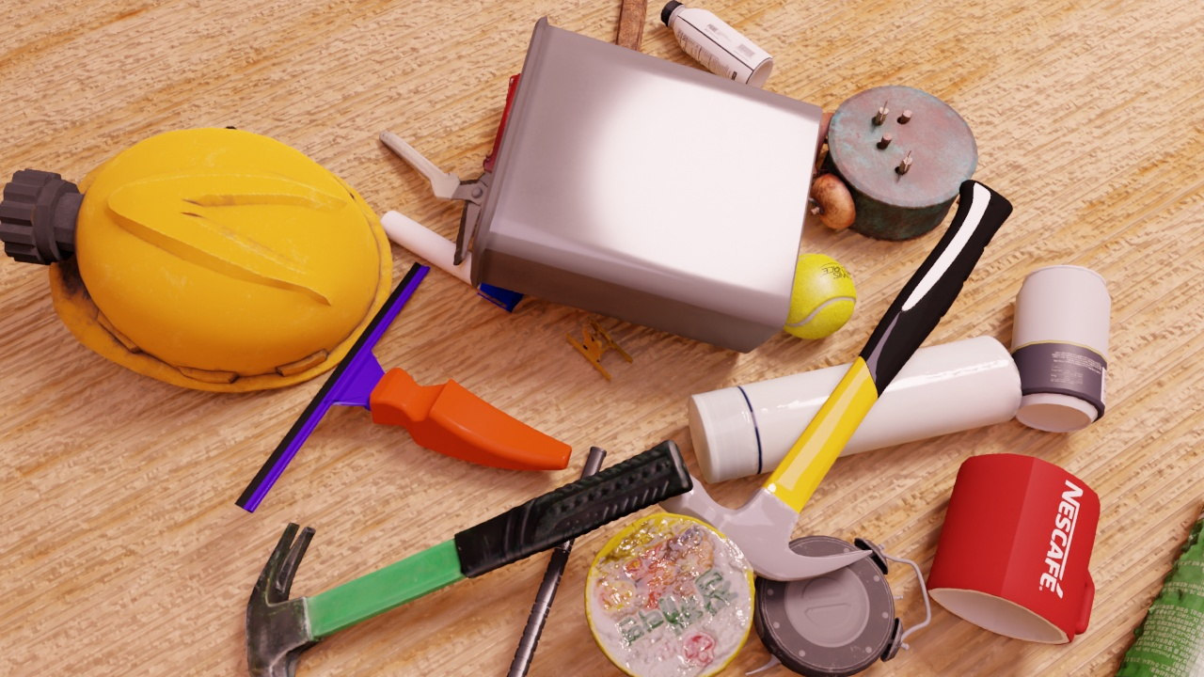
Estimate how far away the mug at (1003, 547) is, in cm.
57.7
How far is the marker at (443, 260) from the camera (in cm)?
71.0
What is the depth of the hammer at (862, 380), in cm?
58.5
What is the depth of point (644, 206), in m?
0.59
